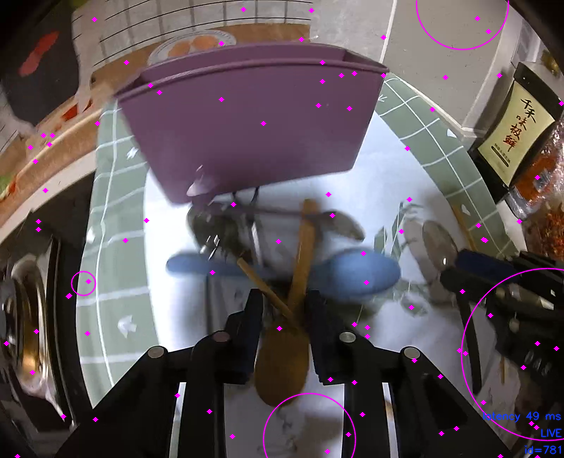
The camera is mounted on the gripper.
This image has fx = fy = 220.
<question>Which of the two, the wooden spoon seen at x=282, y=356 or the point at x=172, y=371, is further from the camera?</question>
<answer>wooden spoon seen at x=282, y=356</answer>
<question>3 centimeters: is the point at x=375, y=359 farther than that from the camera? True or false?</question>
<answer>true</answer>
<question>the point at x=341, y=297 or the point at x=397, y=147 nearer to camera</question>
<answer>point at x=341, y=297</answer>
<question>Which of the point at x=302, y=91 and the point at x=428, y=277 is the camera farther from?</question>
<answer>point at x=428, y=277</answer>
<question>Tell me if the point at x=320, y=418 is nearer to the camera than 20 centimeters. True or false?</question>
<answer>true</answer>
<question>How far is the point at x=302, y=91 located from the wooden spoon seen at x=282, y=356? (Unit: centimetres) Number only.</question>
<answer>15.9</answer>
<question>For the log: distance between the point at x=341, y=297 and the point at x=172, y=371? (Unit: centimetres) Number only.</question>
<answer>10.5</answer>
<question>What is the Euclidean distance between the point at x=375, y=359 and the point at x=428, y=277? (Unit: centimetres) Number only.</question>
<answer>12.3</answer>
